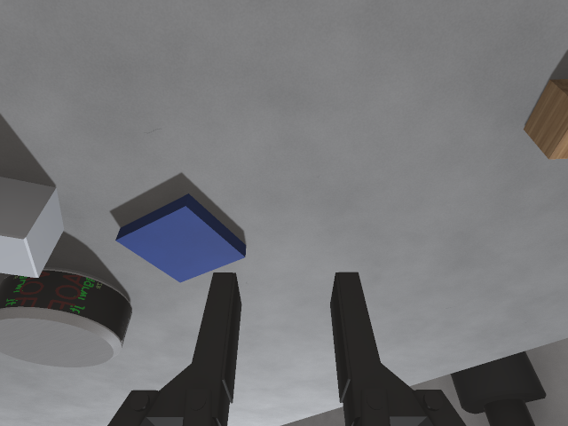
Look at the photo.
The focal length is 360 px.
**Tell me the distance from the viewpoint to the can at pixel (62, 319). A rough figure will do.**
Relative to the camera, the can at pixel (62, 319) sits at a depth of 21 centimeters.

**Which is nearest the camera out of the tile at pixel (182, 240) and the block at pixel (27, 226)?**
From the camera's viewpoint, the closer of the tile at pixel (182, 240) and the block at pixel (27, 226) is the block.

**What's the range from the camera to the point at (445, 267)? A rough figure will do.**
From the viewpoint of this photo, the point at (445, 267) is 24 centimeters away.

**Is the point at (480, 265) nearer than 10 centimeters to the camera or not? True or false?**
False.

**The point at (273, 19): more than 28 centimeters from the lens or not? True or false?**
False.

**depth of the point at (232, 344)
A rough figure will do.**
The depth of the point at (232, 344) is 12 centimeters.

